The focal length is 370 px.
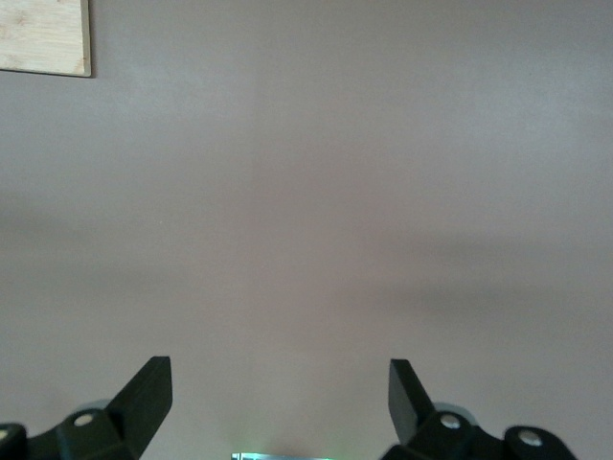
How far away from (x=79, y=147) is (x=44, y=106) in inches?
2.79

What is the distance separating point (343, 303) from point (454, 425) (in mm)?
501

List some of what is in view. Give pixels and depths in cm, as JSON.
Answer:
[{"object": "light wooden board", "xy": [43, 37], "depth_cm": 50.2}]

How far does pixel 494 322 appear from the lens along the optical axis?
603 millimetres

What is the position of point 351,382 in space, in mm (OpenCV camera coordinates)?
(73, 259, 631)

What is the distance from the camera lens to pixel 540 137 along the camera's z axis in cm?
53.5

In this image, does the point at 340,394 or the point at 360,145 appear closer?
the point at 360,145

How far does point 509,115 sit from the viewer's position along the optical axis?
1.735ft

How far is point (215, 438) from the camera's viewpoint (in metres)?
0.661

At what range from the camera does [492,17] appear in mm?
500

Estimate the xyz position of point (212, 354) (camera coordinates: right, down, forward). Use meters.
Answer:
(-0.163, 0.206, 0.621)

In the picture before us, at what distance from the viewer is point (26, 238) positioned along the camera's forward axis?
57.8 cm

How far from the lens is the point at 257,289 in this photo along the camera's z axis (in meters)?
0.594

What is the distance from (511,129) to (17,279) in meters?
0.800

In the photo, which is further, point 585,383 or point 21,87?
point 585,383

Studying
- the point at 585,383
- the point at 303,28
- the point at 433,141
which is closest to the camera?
the point at 303,28

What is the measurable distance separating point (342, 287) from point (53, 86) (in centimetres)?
51.7

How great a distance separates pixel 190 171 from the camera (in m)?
0.552
